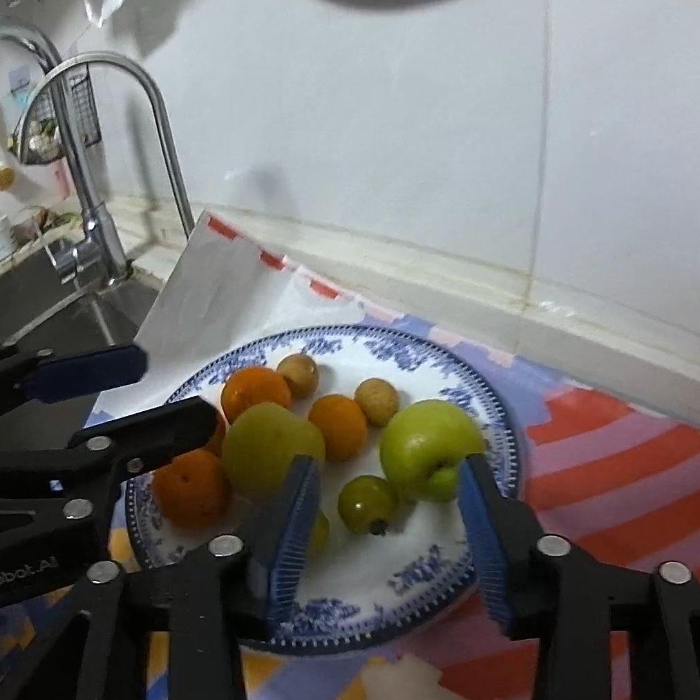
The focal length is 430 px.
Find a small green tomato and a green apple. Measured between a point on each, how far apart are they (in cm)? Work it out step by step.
Small green tomato: pixel (367, 502), depth ≈ 18.2 cm
Green apple: pixel (428, 449), depth ≈ 18.2 cm
Difference across the image ≈ 3.7 cm
Depth difference = 18.2 - 18.2 = 0.0 cm
Distance = sqrt(difference across the image^2 + depth difference^2) = sqrt(3.7^2 + 0.0^2) = 3.7 cm
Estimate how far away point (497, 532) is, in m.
0.082
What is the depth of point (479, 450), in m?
0.188
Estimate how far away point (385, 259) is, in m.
0.313
